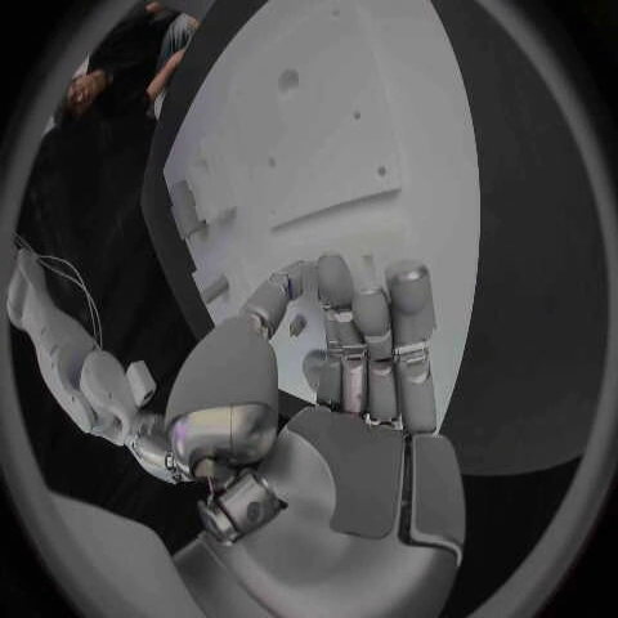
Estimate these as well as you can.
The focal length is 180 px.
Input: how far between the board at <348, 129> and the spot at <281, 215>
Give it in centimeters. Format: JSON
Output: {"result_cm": 7.5}
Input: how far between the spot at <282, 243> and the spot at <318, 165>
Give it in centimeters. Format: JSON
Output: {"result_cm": 6.8}
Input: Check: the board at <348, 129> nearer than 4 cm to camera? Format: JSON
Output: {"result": false}
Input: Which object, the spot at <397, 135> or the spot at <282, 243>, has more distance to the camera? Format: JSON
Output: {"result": "spot at <282, 243>"}
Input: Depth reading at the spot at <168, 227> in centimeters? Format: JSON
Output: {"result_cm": 25.4}
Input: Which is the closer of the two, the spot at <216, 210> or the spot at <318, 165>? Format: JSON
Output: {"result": "spot at <318, 165>"}
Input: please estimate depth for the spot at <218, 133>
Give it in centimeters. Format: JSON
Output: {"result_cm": 12.6}
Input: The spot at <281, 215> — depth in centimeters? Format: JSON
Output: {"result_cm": 13.6}
